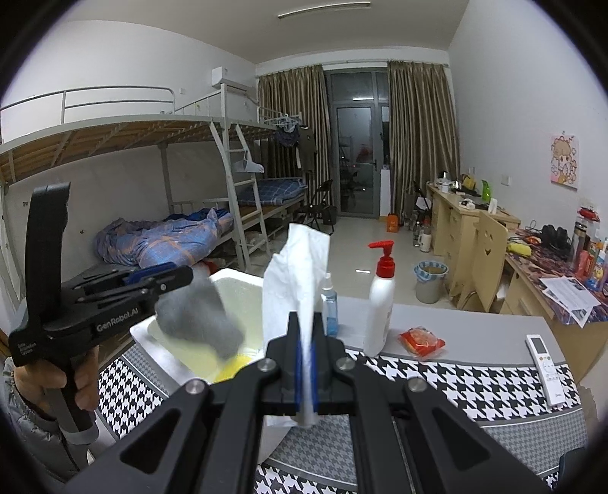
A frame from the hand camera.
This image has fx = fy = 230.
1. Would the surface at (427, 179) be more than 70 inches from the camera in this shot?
Yes
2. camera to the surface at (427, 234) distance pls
That's 2.376 meters.
